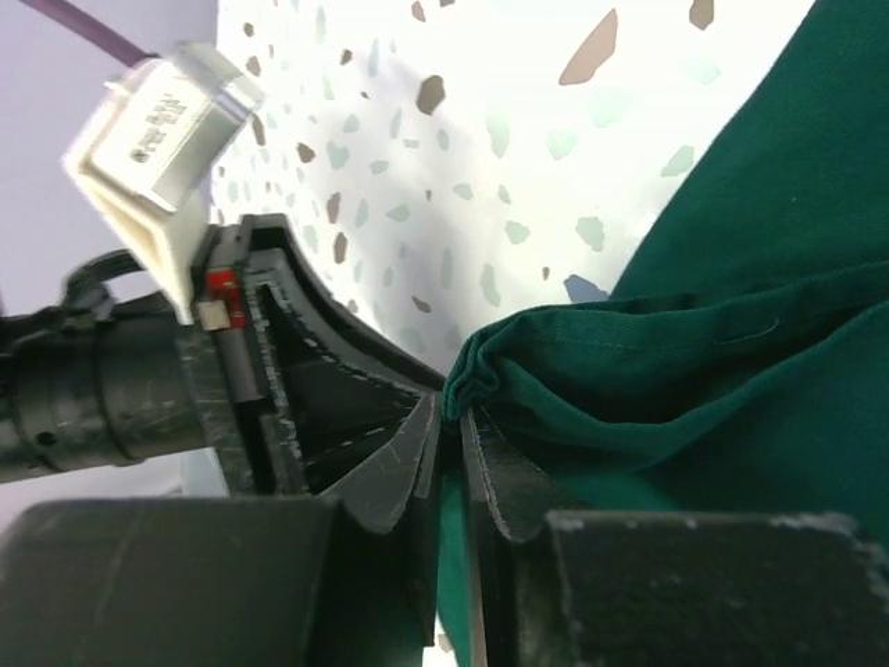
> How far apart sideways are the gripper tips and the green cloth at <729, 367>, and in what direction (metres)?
0.069 to the right
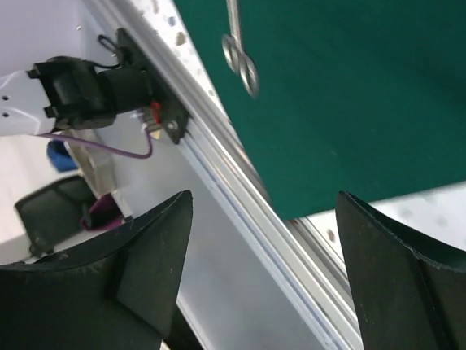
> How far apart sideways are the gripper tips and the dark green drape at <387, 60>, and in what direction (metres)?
0.081 to the right
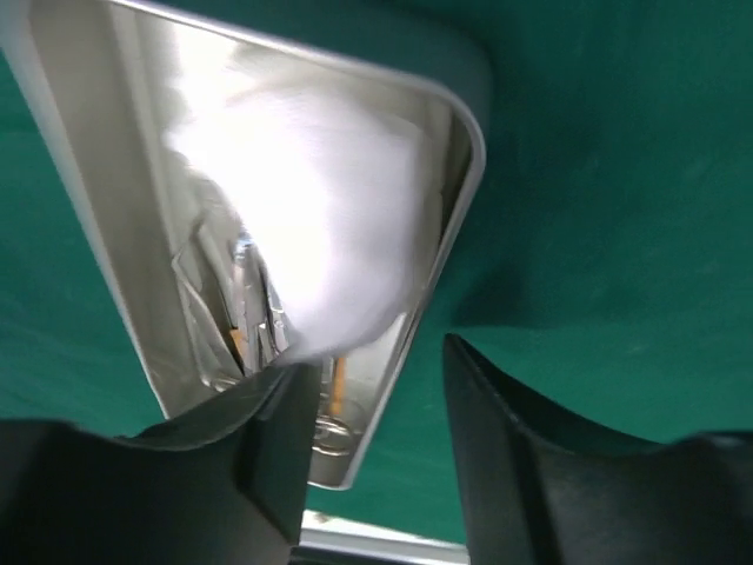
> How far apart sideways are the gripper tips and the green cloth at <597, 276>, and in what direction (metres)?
0.060 to the right
